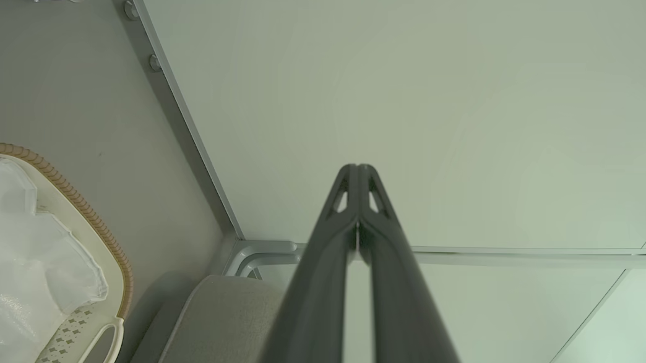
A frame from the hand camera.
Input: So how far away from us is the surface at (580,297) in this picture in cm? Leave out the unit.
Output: 88.1
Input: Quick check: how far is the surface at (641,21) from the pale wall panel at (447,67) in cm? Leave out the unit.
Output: 30.7
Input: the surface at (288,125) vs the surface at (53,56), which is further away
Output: surface at (288,125)
